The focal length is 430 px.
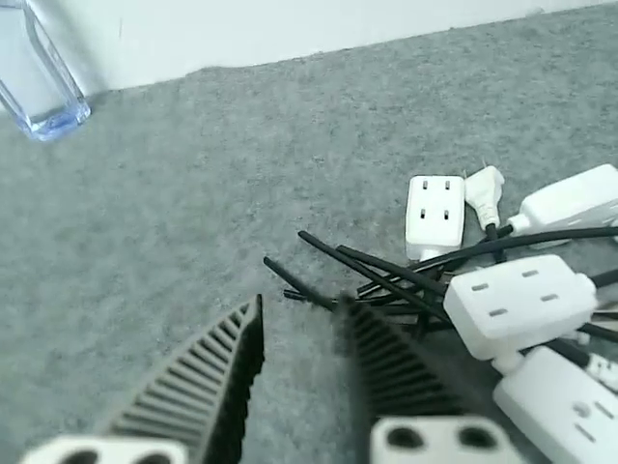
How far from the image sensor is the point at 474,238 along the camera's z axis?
0.751 ft

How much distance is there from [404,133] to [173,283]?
0.177 meters

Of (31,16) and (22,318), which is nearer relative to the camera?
(22,318)

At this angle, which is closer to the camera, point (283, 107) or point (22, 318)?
point (22, 318)

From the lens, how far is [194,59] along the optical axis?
1.439 ft

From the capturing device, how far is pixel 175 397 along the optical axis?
8.7 centimetres

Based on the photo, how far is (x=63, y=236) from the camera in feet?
0.952

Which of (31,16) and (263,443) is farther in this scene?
(31,16)

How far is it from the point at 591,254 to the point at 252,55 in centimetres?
34.7

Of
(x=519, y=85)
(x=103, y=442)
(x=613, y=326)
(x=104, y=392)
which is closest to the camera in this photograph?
(x=103, y=442)

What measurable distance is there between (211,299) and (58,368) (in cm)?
8.5

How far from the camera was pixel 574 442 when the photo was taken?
15.5 cm

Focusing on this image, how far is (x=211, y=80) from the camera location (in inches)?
14.81

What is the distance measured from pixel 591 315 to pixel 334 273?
118 mm

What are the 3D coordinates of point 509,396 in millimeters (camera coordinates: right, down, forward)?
(78, 63, 169)

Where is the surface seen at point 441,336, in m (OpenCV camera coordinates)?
(0.062, 0.047, 0.201)

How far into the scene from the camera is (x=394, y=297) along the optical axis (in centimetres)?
21.0

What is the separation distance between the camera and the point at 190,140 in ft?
1.083

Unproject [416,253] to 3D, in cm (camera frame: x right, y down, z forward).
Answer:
(5.8, 1.1, 22.8)

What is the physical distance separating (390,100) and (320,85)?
0.198 feet

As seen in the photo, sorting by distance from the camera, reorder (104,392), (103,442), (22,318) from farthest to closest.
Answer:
(22,318) > (104,392) > (103,442)

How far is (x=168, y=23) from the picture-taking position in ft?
1.376

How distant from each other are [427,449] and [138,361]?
0.606 feet
